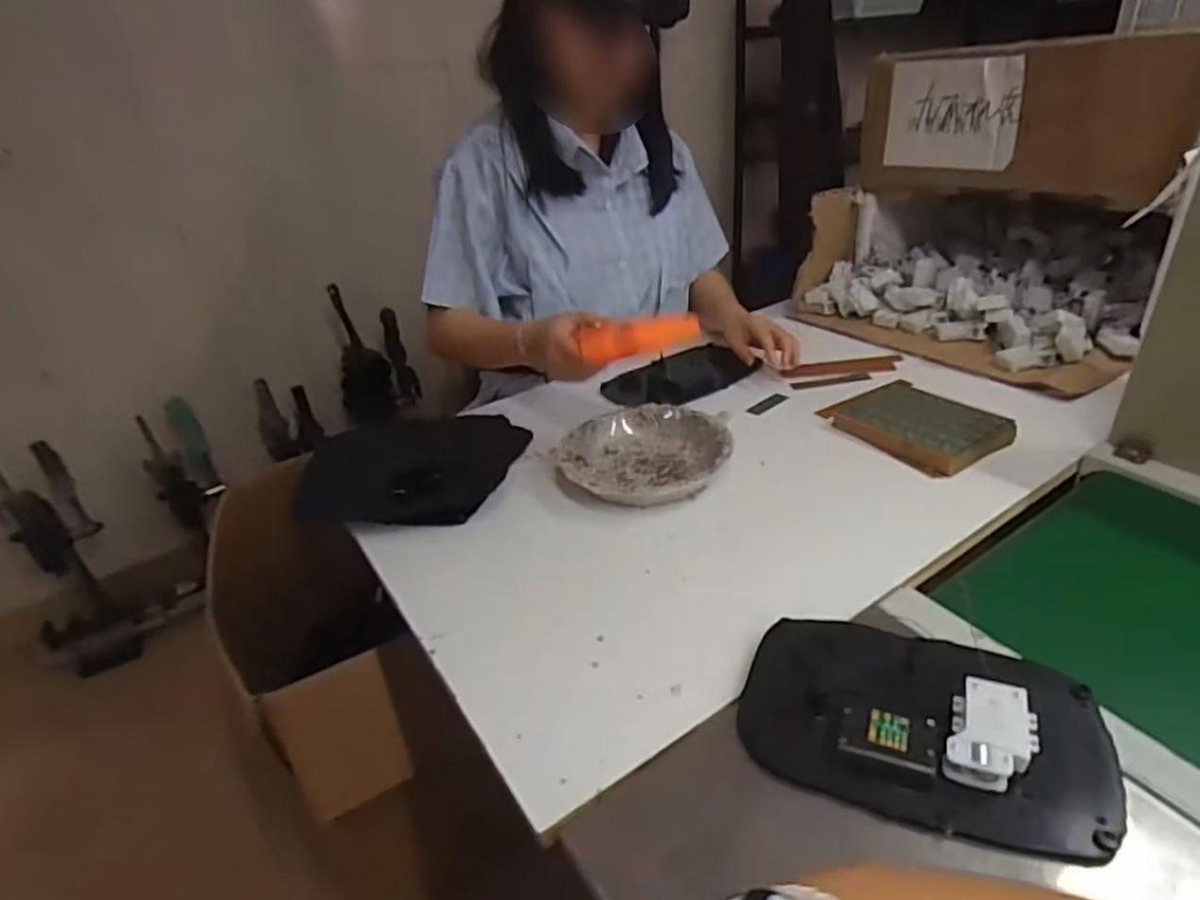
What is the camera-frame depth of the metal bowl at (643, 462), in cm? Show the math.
Edges: (555, 467), (734, 444)
Physical size across the line of sight ≈ 20.6 cm
Size in the image = sqrt((734 - 555)^2 + (467 - 444)^2) = 180 px
Focal length ≈ 690 px
Distance from the camera = focal length * physical size / size in the image = 690 * 20.6 / 180 = 79.0 cm
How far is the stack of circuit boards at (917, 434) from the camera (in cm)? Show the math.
Edges: (817, 412), (1017, 431)
Physical size across the line of sight ≈ 24.1 cm
Size in the image = sqrt((1017 - 817)^2 + (431 - 412)^2) = 201 px
Distance from the camera = focal length * physical size / size in the image = 690 * 24.1 / 201 = 82.7 cm
